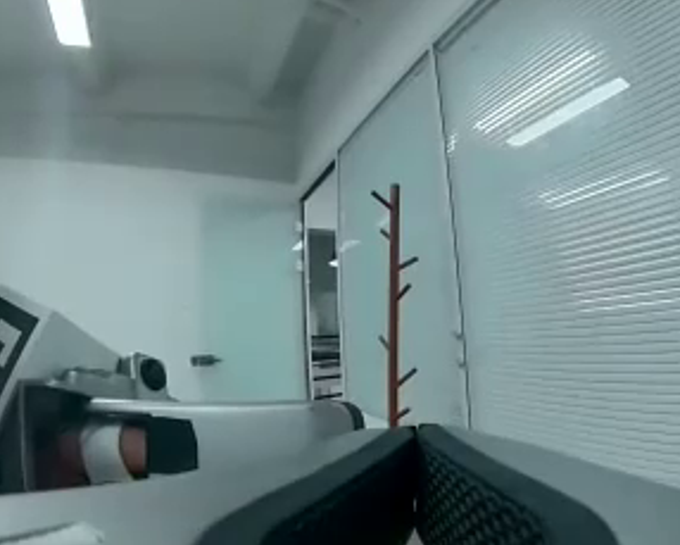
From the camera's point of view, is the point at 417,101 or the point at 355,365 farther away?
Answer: point at 355,365
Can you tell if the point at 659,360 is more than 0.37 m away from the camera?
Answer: Yes.
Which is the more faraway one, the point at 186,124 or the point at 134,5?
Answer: point at 186,124
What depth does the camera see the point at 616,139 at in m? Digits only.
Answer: 0.76
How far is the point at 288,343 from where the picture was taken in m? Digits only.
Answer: 2.98
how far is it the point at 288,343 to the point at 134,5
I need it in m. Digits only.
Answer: 2.93
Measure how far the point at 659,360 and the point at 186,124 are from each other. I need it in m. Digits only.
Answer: 3.52
